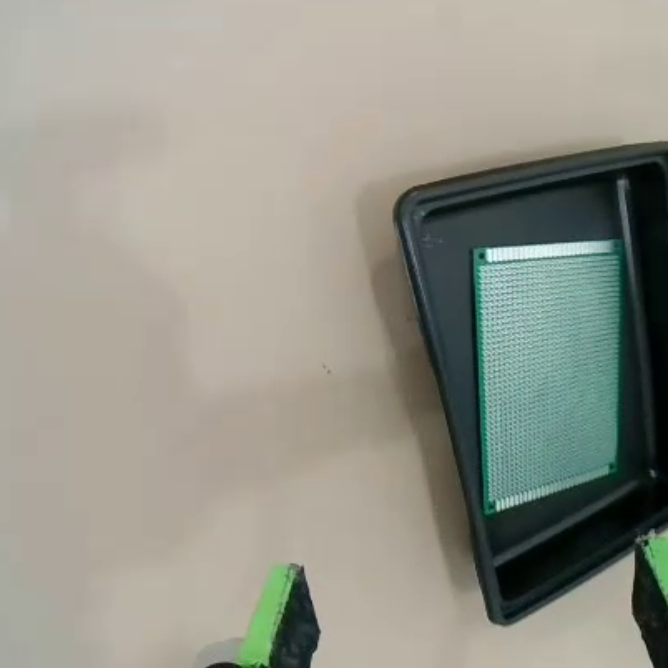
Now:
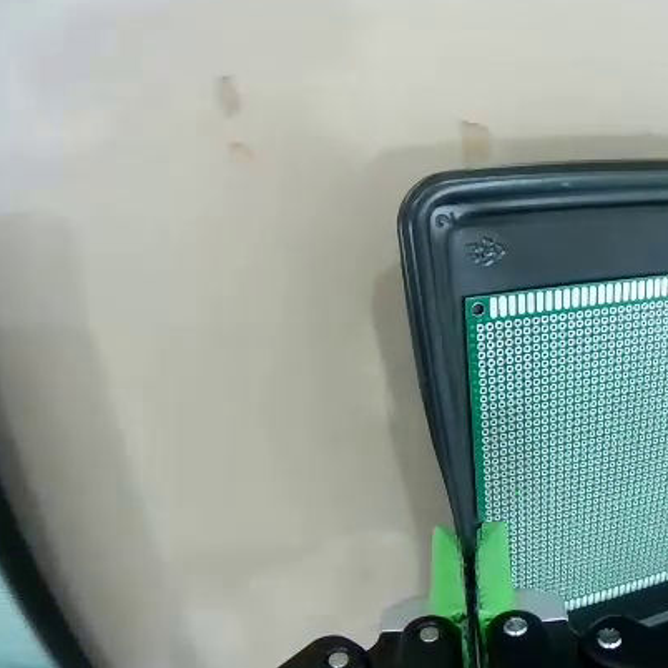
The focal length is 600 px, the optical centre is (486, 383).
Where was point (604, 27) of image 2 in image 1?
out of view
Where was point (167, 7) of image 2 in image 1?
out of view
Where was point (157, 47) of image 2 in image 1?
out of view
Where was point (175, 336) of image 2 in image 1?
out of view
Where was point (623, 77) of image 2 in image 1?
out of view
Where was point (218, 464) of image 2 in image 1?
out of view
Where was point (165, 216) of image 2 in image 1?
out of view
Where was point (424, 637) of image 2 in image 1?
on the gripper
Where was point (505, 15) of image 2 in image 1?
out of view
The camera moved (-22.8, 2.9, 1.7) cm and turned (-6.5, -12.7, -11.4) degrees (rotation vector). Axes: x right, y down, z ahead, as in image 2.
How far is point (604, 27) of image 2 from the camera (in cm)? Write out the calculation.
In image 1: out of view, so can't triangulate
Estimated depth ≈ 12.8 cm
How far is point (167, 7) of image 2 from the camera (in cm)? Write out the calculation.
In image 1: out of view, so can't triangulate
Estimated depth ≈ 10.0 cm
